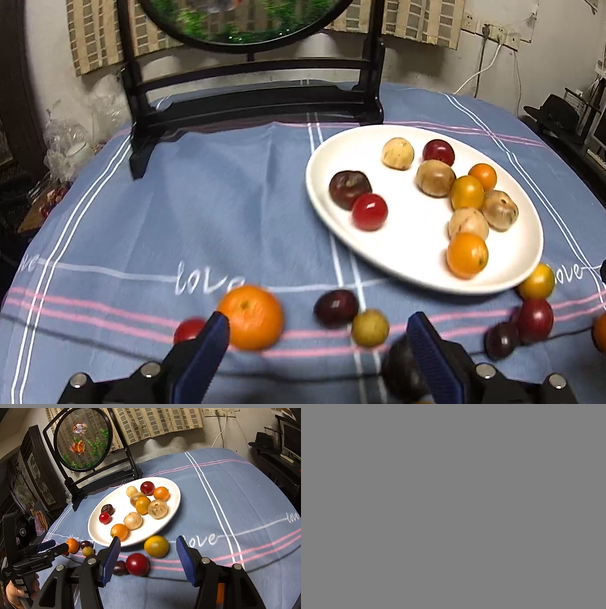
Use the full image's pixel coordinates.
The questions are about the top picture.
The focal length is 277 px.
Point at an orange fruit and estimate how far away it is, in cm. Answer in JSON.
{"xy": [252, 317], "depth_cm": 16.1}
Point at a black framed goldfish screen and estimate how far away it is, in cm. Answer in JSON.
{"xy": [254, 104], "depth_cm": 35.0}
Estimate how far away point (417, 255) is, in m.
0.227
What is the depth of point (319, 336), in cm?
18.4
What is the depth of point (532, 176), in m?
0.324
